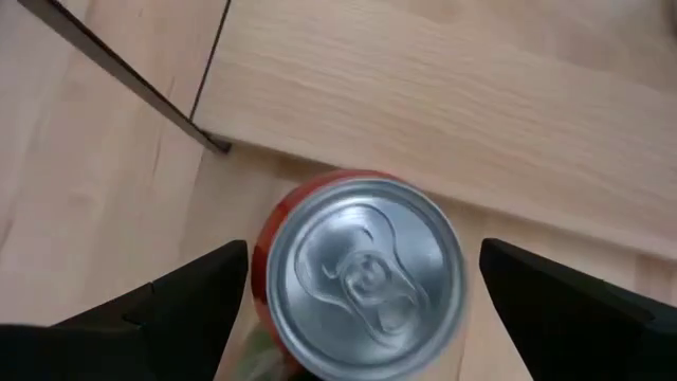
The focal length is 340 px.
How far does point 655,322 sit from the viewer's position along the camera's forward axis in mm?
57

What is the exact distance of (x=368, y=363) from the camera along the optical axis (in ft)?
0.306

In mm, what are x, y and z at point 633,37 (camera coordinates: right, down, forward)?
(177, -93, 203)

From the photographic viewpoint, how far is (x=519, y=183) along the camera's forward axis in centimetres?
18.8

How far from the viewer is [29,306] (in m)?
0.193

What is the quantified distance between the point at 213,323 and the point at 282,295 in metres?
0.019

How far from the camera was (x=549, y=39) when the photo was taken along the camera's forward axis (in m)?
0.198

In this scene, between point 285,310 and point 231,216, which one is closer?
point 285,310

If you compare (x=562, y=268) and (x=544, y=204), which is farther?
(x=544, y=204)

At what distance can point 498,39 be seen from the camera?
195mm

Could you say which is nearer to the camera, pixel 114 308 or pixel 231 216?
pixel 114 308

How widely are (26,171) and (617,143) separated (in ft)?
1.131

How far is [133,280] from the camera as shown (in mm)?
200

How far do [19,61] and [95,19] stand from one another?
0.051 metres

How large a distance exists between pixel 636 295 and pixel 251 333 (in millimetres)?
186

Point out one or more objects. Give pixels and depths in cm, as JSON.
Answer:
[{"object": "orange Fanta can", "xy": [364, 276], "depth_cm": 9.5}]

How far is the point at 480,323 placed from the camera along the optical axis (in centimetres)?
21.7

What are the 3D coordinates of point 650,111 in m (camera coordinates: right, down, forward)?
(0.183, -0.048, 0.199)
